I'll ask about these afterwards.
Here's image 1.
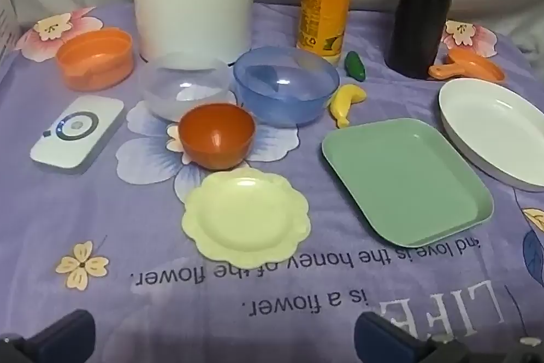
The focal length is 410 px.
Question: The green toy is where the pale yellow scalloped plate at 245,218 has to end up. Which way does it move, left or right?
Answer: Right

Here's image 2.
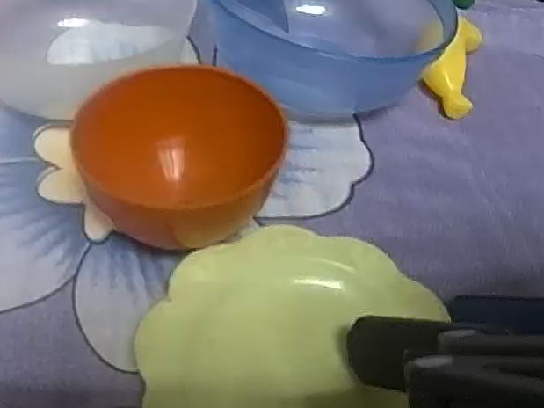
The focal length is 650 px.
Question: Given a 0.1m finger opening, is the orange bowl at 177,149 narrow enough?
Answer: Yep

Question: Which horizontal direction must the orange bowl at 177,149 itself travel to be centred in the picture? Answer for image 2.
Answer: Right

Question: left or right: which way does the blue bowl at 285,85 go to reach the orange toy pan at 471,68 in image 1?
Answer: Right

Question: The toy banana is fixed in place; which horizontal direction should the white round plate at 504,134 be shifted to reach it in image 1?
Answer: Left

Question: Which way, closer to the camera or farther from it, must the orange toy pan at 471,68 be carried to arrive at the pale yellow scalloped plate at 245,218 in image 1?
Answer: Closer

